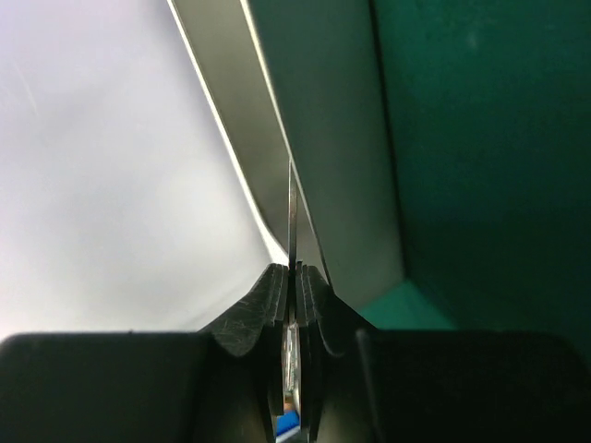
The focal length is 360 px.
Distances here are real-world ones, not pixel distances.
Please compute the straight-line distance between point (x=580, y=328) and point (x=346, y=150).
about 0.063 metres
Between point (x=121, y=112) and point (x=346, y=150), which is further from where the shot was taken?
point (x=121, y=112)
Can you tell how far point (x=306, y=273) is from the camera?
about 0.125 metres
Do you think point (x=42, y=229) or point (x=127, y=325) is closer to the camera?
point (x=42, y=229)
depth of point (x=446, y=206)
about 0.087 metres
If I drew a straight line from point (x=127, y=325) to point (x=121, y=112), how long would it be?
about 0.335 metres
